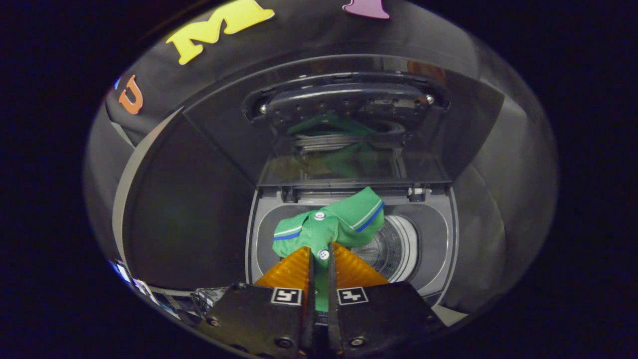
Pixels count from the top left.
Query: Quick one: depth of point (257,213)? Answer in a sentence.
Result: It's 325 millimeters away.
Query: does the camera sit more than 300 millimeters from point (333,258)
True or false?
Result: false
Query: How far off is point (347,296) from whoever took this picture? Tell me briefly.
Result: Close to 62 millimeters.
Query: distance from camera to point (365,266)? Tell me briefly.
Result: Depth: 103 millimeters.
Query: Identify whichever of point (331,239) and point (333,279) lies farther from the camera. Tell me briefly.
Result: Looks like point (331,239).
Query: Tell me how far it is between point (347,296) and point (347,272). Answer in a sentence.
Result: I'd say 33 millimeters.
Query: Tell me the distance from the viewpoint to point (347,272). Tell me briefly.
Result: About 95 millimeters from the camera.
